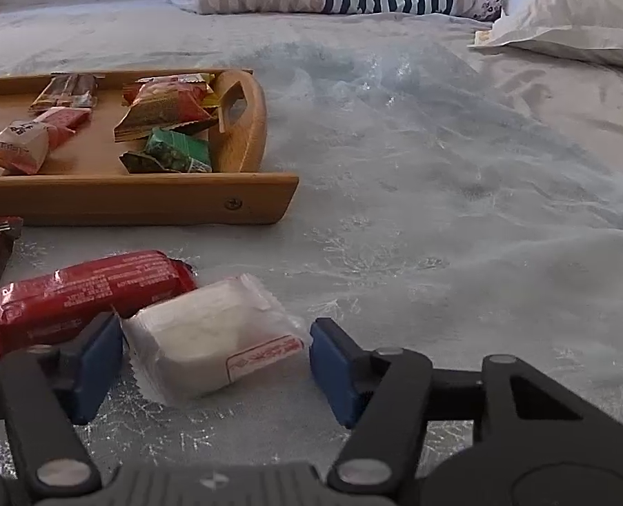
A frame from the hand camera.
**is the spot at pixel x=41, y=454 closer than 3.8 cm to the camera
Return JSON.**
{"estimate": false}

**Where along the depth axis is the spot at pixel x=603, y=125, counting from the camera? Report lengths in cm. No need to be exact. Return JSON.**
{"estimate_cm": 46}

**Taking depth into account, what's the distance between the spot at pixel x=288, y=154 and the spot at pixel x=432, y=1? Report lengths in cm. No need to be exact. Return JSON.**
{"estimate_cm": 114}

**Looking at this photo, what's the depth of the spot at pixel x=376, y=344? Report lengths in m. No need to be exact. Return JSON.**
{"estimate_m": 0.17}

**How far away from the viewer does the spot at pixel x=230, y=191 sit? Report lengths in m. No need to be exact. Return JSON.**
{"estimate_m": 0.24}

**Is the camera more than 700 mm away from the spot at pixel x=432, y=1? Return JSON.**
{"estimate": true}

